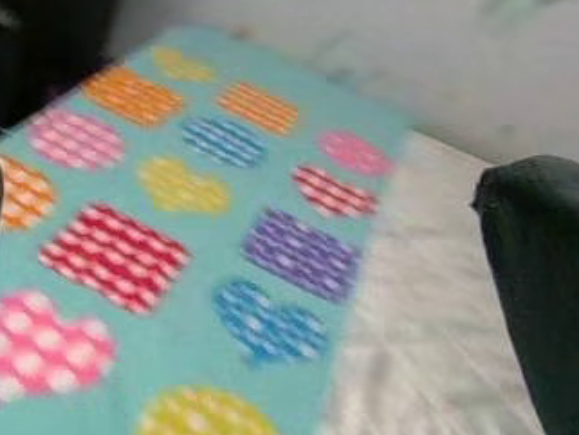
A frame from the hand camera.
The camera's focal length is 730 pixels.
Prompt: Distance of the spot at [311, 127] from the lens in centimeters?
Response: 116.4 cm

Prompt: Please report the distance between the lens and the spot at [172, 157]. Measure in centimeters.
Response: 93.3 cm

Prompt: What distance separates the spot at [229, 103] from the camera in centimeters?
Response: 112.4 cm

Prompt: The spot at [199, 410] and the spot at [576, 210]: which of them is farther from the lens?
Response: the spot at [199, 410]

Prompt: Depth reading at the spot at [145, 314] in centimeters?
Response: 68.7 cm

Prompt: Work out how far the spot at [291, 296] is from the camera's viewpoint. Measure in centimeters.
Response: 80.1 cm

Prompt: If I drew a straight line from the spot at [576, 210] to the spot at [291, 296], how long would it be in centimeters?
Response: 72.1 cm

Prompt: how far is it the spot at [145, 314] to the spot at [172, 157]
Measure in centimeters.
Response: 29.9 cm

